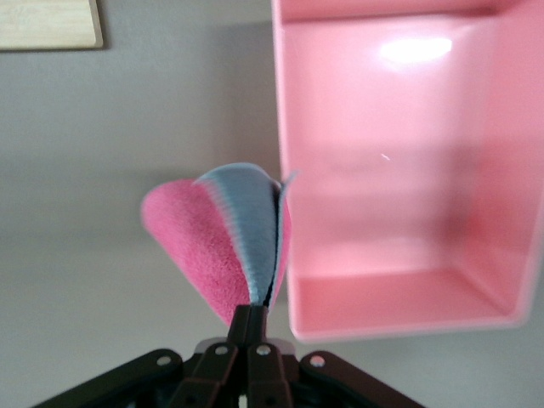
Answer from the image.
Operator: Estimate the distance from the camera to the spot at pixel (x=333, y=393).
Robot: 3.8 in
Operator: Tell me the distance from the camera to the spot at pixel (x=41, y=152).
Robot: 14.2 in
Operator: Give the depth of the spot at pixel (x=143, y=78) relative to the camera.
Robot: 13.4 in
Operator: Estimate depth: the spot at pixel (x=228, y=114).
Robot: 14.0 in
